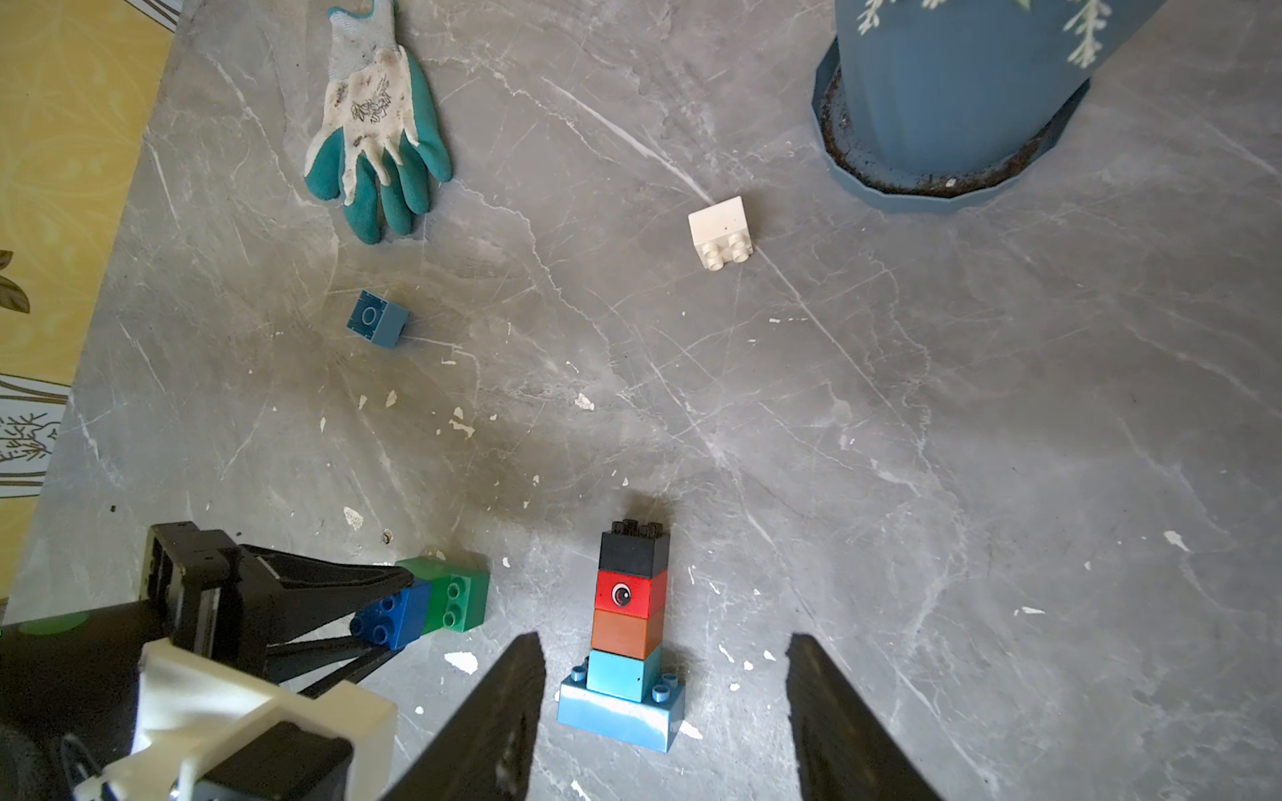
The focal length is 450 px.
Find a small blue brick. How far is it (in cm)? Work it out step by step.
Location: (380, 318)
Endpoints: (353, 309), (401, 331)
Size in pixels = √((401 − 353)² + (331 − 309)²) = 53 px
True size ≈ 4.1 cm
Distance = focal length × true size ÷ size in pixels = 450 × 4.1 ÷ 53 = 34.8 cm
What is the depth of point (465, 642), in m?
0.305
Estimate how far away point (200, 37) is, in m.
0.525
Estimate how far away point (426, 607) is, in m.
0.252
